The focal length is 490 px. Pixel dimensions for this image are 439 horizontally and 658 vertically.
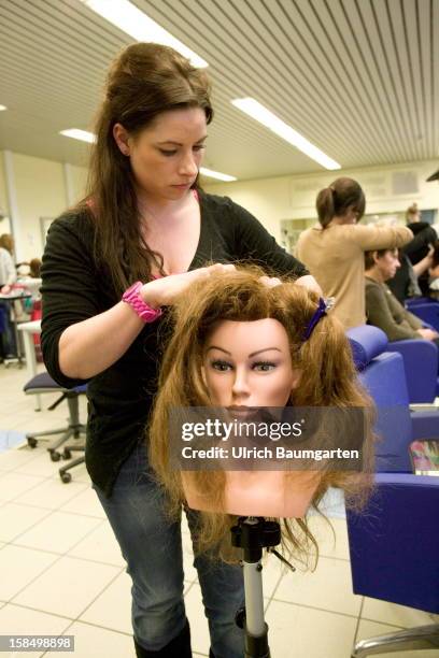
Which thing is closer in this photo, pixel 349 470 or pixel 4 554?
pixel 349 470

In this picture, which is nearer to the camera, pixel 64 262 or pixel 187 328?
pixel 187 328

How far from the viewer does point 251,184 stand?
11586 millimetres

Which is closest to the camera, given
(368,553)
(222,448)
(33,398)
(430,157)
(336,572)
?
(222,448)

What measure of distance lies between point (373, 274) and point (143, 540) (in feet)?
7.62

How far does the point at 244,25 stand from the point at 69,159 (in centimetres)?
591

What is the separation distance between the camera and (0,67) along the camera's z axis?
4324 millimetres

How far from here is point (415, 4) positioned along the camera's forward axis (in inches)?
142

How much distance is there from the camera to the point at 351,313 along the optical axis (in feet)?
7.80

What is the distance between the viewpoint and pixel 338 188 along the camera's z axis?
2379mm

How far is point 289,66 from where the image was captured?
14.9 feet

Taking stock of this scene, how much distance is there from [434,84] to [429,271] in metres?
2.44

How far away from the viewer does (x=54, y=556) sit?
7.20 ft

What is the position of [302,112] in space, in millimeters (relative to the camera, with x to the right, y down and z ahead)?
(1036, -2694, 6031)

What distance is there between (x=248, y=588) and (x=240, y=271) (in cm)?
47

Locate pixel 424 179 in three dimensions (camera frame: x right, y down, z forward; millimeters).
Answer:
(4206, -3080, 9961)

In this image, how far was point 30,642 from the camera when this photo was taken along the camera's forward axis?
58.2 inches

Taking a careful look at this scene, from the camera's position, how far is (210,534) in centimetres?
75

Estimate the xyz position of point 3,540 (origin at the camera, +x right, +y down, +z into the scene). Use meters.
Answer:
(-1.04, 1.02, 2.33)

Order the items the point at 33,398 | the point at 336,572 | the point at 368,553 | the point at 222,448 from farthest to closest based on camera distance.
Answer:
the point at 33,398
the point at 336,572
the point at 368,553
the point at 222,448

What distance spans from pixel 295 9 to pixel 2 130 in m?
4.59

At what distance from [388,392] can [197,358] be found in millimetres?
1235

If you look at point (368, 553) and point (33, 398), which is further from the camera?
point (33, 398)
